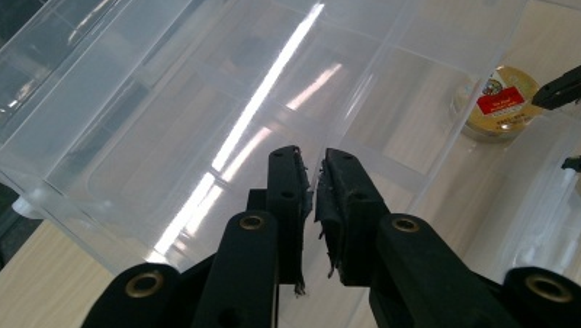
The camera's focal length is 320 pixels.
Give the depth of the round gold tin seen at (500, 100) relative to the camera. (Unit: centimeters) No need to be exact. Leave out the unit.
29
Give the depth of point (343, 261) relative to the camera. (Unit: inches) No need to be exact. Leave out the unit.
3
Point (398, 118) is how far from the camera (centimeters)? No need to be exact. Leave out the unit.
32
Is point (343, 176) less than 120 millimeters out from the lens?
Yes
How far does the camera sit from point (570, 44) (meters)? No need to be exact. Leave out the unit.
0.32
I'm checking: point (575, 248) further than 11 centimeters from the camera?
Yes
